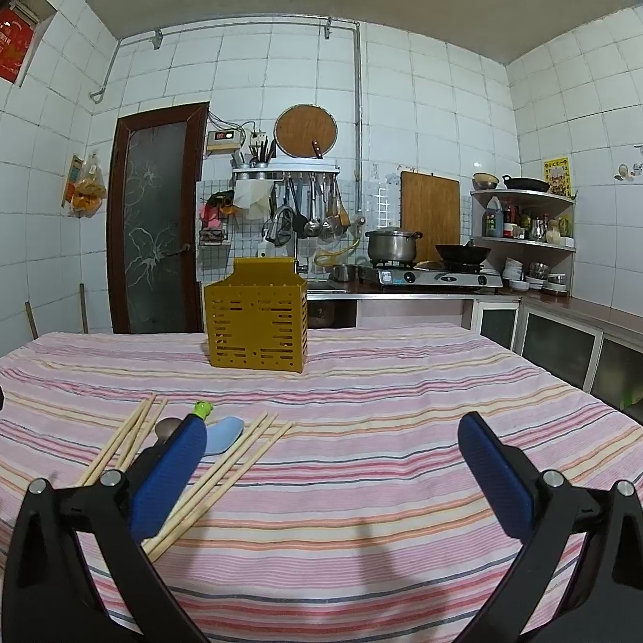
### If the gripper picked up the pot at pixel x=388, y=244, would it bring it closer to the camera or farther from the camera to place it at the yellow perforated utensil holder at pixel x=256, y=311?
closer

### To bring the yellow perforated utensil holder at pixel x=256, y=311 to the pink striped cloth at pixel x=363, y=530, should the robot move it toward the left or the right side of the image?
right

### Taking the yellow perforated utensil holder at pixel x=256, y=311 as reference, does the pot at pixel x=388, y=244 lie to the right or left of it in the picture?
right

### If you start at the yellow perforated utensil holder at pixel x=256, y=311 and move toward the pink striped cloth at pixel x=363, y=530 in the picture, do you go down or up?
down

